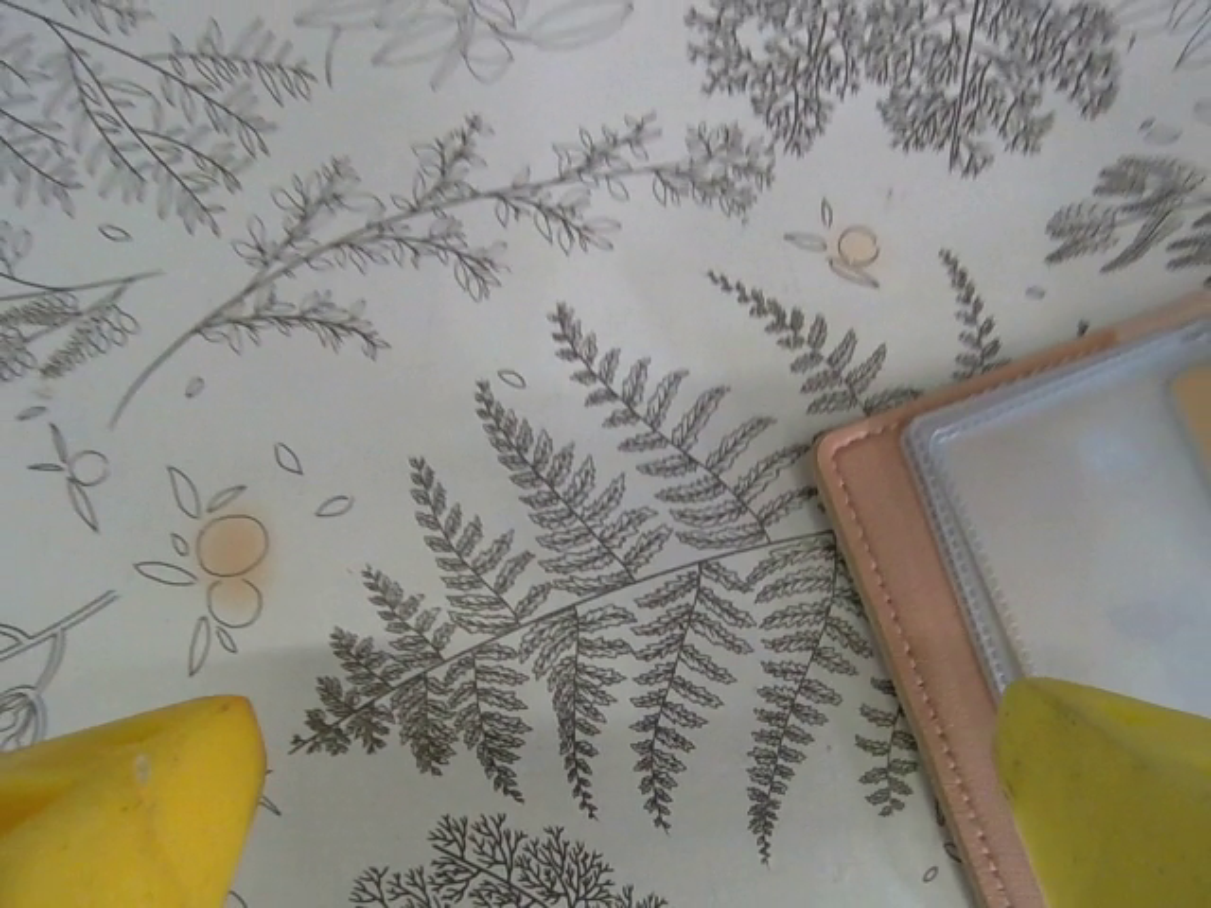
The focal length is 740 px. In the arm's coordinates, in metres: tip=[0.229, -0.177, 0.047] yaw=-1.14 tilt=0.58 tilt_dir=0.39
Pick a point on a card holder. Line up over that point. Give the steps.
Card holder: pixel (890, 587)
Spot straight below the gripper: (619, 678)
Error right in the image ≈ 0.046 m
Error up in the image ≈ 0.015 m
Image right, in the arm's axes = (cos(yaw), sin(yaw)) = (cos(-1.14), sin(-1.14)) = (0.418, -0.909)
Image up, in the arm's axes = (-sin(yaw), cos(yaw)) = (0.909, 0.418)
Move = error right × image right + error up × image up = 0.046 × (0.418, -0.909) + 0.015 × (0.909, 0.418) = (0.033, -0.036) m
Target = tip + move = (0.229, -0.177) + (0.033, -0.036) = (0.262, -0.213) m
Distance to move = √(0.033² + (-0.036)²) = 0.049 m
Lined up already (within 0.02 m)? 0.049 ≥ 0.02, so no
